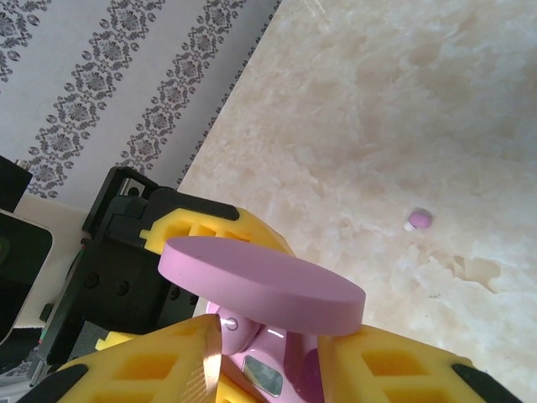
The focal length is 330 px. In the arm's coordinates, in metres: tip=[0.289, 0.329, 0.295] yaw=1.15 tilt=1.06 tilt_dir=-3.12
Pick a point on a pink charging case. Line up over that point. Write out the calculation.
Pink charging case: at (274, 300)
Spot straight below the gripper: (291, 332)
Gap right in the image ≈ 0.018 m (measured parallel to the ground, though from here the point appears left of the landing spot)
Gap up in the image ≈ 0.003 m
Image right, in the arm's axes = (cos(yaw), sin(yaw)) = (cos(1.15), sin(1.15)) = (0.408, 0.913)
Image up, in the arm's axes = (-sin(yaw), cos(yaw)) = (-0.913, 0.408)
Move = gap right × image right + gap up × image up = 0.018 × (0.408, 0.913) + 0.003 × (-0.913, 0.408) = (0.005, 0.018) m
Goal = tip + move = (0.289, 0.329) + (0.005, 0.018) = (0.294, 0.347) m
Length of the move = √(0.005² + 0.018²) = 0.019 m
Lined up before the move (within 0.02 m)? 0.019 < 0.02, so yes
